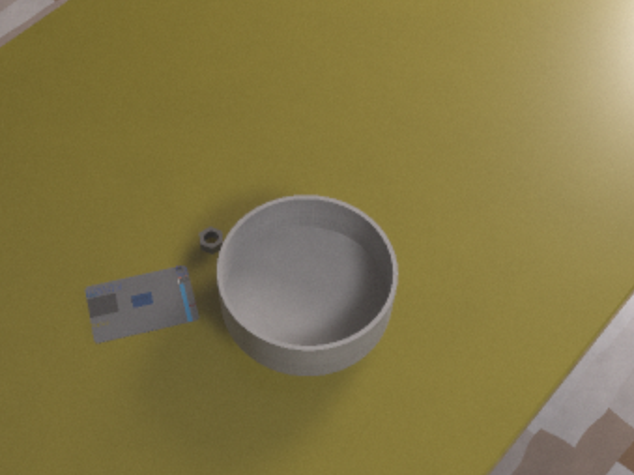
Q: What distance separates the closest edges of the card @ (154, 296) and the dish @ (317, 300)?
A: about 0.7 in
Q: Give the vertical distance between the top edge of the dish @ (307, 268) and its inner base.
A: about 1.6 in
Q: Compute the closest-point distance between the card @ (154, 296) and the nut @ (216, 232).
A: about 0.8 in
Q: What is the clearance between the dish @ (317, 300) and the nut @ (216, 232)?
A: about 0.6 in
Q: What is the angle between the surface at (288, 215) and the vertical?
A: about 1°
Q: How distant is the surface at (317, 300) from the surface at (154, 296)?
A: about 5.3 in
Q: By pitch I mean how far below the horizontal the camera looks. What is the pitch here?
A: about 57°
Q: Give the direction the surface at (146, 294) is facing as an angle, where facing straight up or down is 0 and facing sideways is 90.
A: about 0°
